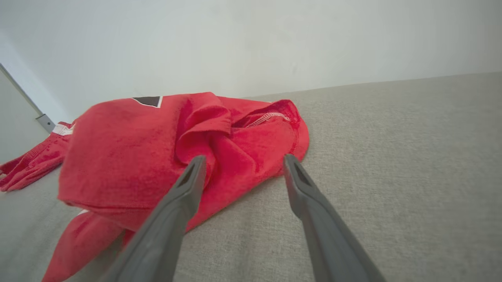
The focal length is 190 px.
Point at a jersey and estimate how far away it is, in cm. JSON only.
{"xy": [164, 156], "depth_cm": 15.2}
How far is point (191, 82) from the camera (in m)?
0.622
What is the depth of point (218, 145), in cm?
19.7
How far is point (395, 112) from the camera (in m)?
0.233
